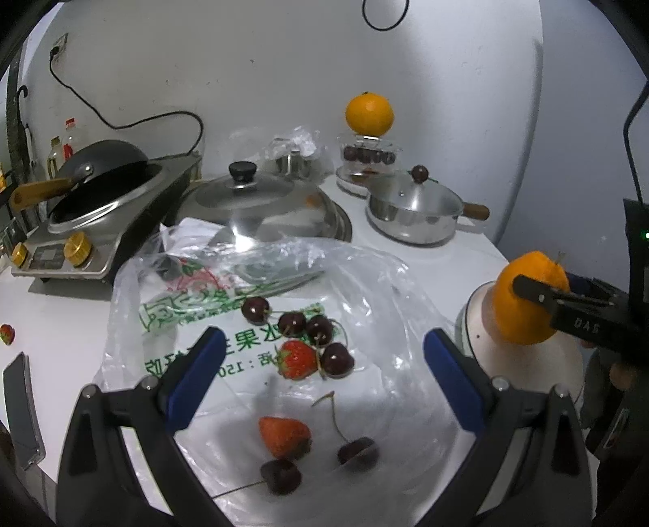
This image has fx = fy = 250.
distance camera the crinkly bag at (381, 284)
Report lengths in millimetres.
Maybe 217 millimetres.
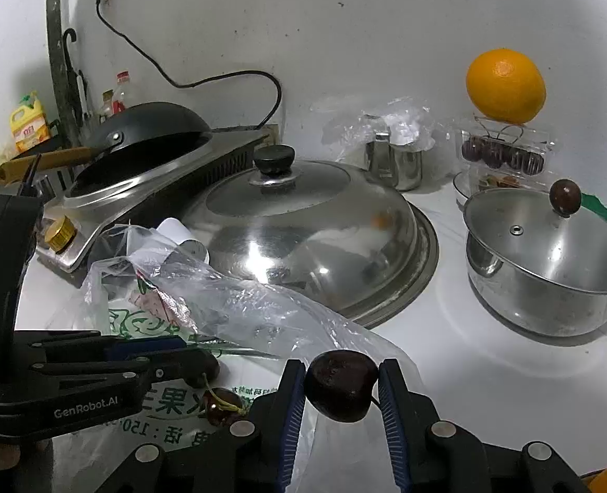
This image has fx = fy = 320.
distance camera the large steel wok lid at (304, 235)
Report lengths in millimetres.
Maybe 269 millimetres.
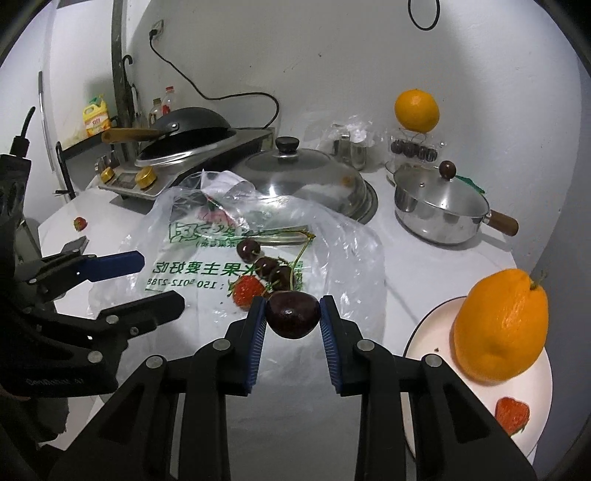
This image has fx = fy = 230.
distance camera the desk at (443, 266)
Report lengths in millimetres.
Maybe 254 millimetres.
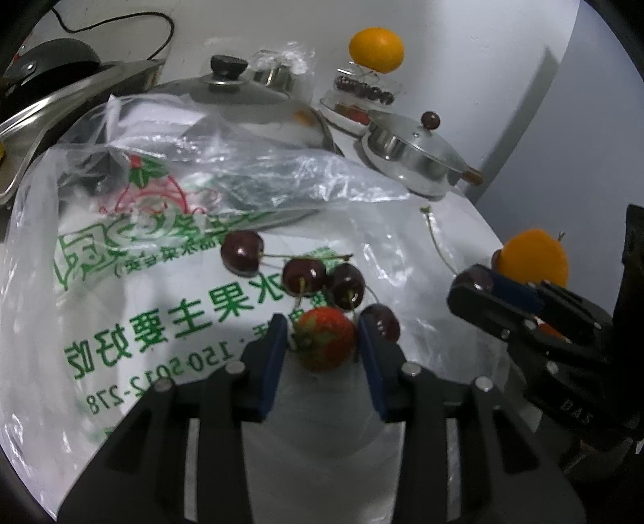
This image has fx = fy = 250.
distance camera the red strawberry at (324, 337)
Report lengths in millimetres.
Maybe 113 millimetres.
